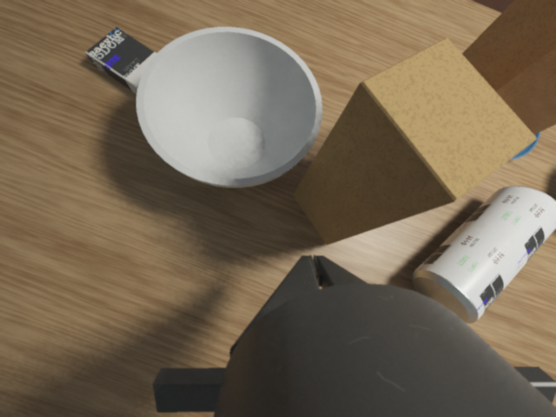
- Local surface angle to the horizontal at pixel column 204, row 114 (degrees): 52°
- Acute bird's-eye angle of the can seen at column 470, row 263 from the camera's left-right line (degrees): 38°
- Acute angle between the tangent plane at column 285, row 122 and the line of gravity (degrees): 34°
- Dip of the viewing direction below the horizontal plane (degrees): 74°
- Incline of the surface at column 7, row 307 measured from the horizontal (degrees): 0°
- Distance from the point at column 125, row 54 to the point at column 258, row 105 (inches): 5.3 in
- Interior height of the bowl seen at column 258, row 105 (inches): 2.5 in
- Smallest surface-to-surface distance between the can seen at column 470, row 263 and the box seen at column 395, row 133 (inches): 2.3 in
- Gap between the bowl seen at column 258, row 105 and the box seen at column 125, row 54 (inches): 2.0 in
